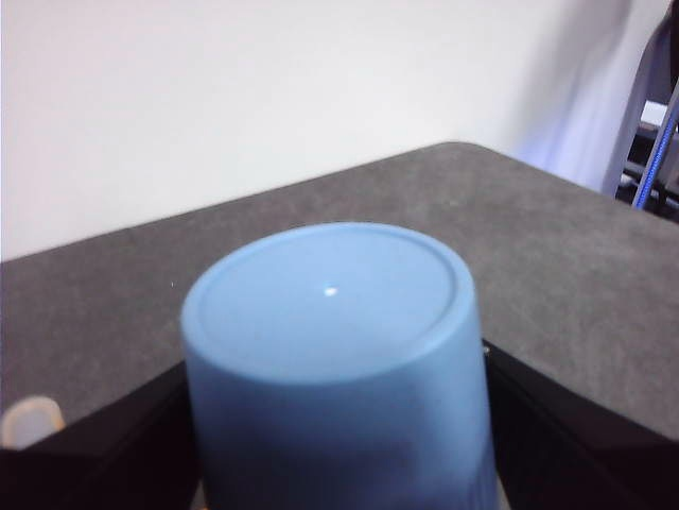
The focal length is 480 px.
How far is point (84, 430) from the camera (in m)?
0.084
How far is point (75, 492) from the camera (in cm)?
6.9
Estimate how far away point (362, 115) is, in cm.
70.7
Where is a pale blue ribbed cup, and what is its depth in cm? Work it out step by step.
Pixel: (333, 334)
Opposite edges: (190, 387), (482, 359)
Apparent size = sqrt((482 - 190)^2 + (387 - 359)^2) = 293 px
Physical size ≈ 5.5 cm
Depth = focal length * physical size / apparent size = 480 * 5.5 / 293 = 9.0 cm
